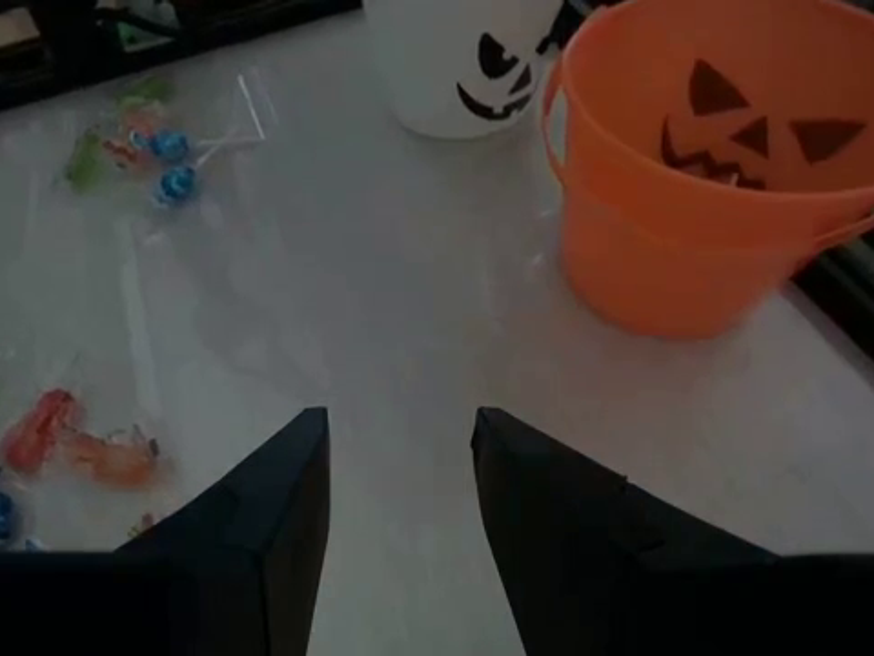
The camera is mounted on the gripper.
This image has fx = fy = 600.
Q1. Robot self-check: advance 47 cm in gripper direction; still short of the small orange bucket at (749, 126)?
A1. no

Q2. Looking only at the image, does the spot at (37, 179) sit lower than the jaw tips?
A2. no

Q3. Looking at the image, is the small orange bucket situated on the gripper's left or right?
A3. right

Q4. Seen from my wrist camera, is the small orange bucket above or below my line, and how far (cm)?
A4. up by 4.7 cm

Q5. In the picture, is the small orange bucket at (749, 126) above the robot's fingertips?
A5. yes

